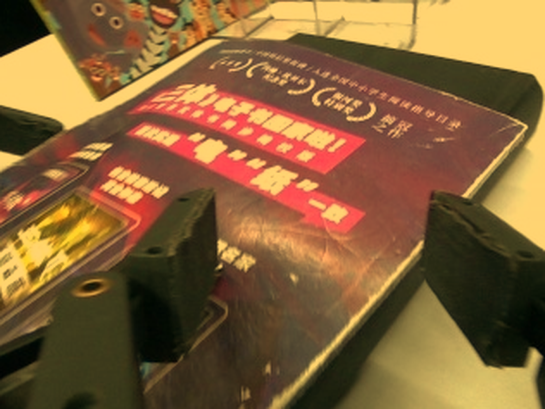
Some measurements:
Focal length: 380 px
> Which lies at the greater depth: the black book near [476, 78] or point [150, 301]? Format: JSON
{"answer": "black book near [476, 78]"}
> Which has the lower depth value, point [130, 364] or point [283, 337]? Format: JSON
{"answer": "point [130, 364]"}
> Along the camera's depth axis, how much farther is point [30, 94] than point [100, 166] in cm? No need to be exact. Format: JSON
{"answer_cm": 20}
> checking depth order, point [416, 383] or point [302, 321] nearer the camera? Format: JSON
{"answer": "point [302, 321]"}
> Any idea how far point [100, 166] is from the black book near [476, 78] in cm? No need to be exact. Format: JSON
{"answer_cm": 17}
